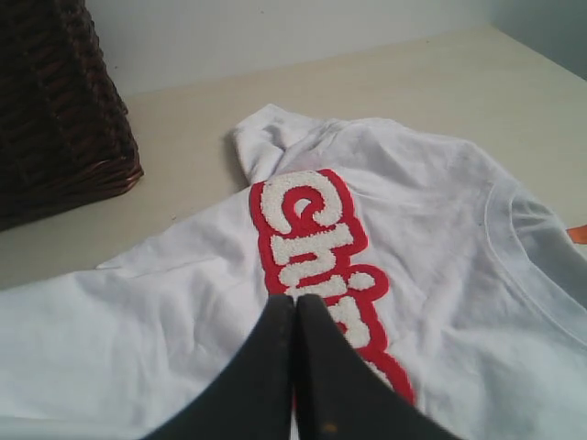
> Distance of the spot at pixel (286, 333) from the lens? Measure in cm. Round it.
9
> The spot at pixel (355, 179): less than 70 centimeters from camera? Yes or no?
Yes.
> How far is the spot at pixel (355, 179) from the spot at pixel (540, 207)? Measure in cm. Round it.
15
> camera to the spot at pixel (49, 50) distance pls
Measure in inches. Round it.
14
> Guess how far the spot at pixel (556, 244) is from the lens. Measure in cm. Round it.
34
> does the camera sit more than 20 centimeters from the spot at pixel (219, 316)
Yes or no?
Yes.
